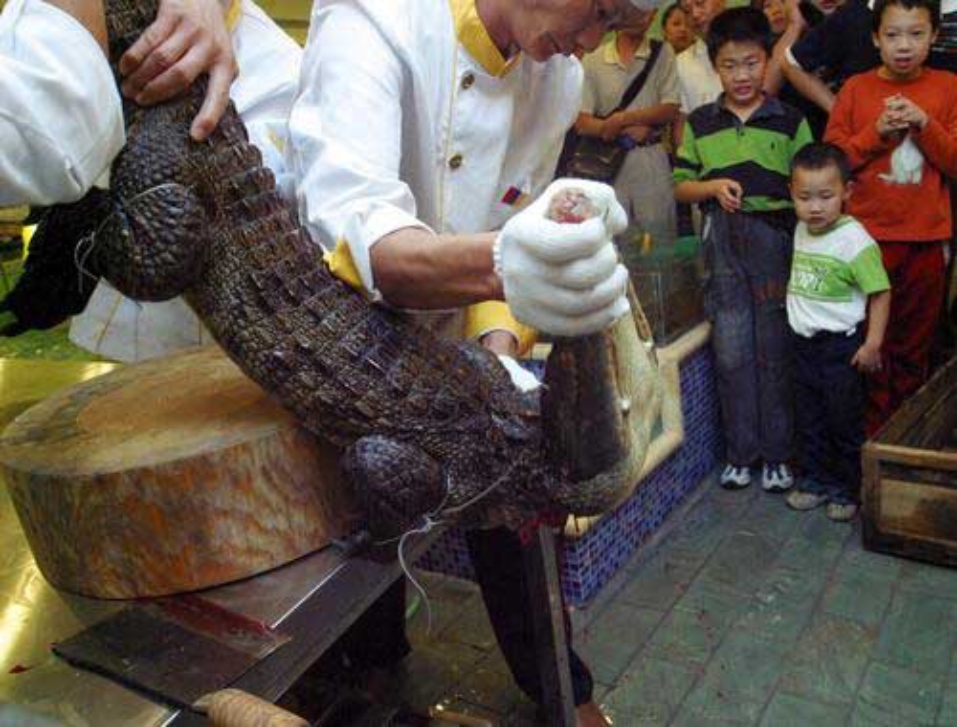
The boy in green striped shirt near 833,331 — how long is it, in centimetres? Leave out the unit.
86.7

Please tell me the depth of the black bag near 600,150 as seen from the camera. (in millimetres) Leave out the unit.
3563

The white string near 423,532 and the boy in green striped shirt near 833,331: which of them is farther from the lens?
boy in green striped shirt

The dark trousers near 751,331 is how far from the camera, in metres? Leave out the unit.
3.363

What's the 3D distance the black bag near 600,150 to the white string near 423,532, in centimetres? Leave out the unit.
178.3

